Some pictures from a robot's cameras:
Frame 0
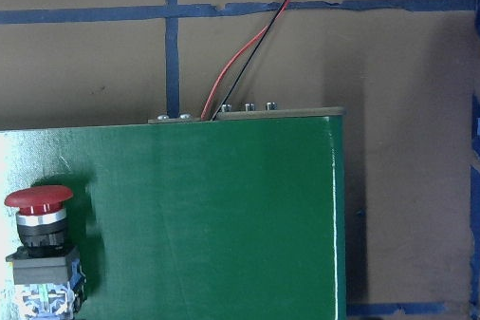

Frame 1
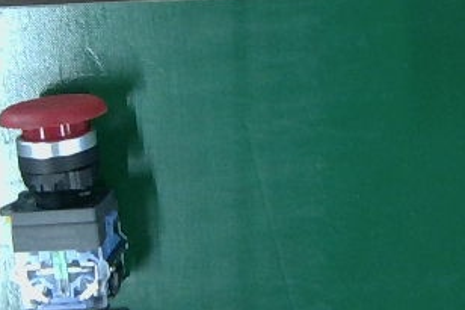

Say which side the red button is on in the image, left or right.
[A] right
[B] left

[B] left

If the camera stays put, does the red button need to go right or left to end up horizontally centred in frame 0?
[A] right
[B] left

[A] right

